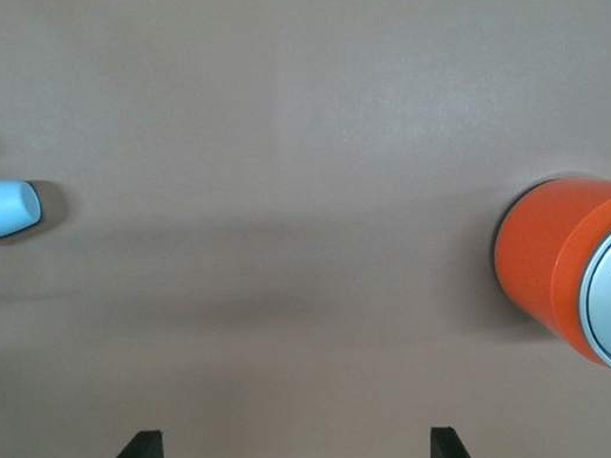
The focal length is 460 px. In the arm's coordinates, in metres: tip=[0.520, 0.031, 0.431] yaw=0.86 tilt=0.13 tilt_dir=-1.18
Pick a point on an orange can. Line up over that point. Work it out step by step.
Orange can: at (597, 255)
Going straight down, the gripper lands at: (335, 240)
Offset right in the picture ≈ 0.227 m
Offset up in the picture ≈ 0.018 m, ignoring height (the point only appears below the landing spot because of the viewpoint)
Picture right, in the arm's axes = (cos(yaw), sin(yaw)) = (cos(0.86), sin(0.86)) = (0.652, 0.758)
Picture up, in the arm's axes = (-sin(yaw), cos(yaw)) = (-0.758, 0.652)
Move = offset right × picture right + offset up × picture up = 0.227 × (0.652, 0.758) + 0.018 × (-0.758, 0.652) = (0.134, 0.184) m
Goal = tip + move = (0.520, 0.031) + (0.134, 0.184) = (0.654, 0.215) m
Distance to move = √(0.134² + 0.184²) = 0.228 m
Lined up before moving (within 0.02 m)? 0.228 ≥ 0.02, so no
